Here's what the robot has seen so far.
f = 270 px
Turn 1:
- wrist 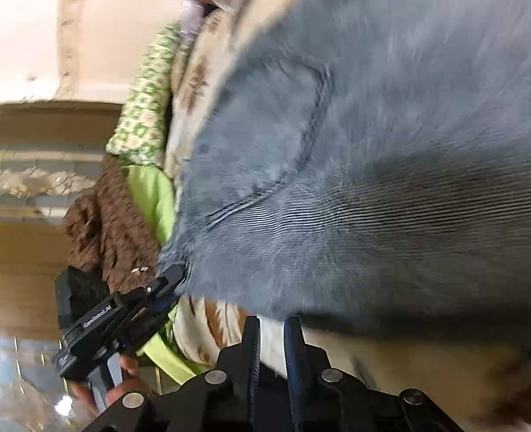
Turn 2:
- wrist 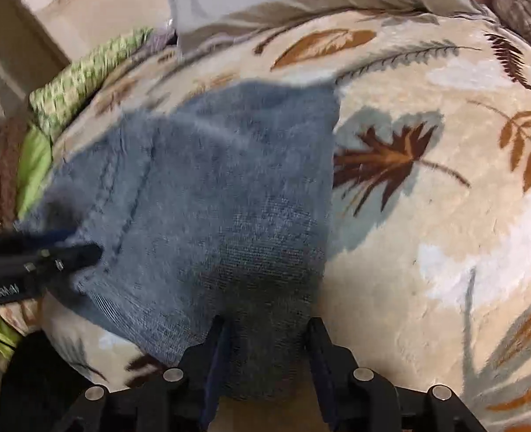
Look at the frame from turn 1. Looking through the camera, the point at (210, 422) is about 2.2 inches away.
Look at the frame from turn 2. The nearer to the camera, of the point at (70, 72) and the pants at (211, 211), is the pants at (211, 211).
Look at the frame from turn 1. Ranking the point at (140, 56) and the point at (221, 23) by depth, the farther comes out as the point at (140, 56).
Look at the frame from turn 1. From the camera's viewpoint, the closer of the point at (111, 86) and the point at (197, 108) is the point at (197, 108).
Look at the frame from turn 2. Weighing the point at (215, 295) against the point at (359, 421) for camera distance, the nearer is the point at (359, 421).
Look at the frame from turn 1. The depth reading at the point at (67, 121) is 35.0 inches.
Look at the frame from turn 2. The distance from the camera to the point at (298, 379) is 4.6 inches.
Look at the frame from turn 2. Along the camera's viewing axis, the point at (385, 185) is 6.4 inches out.
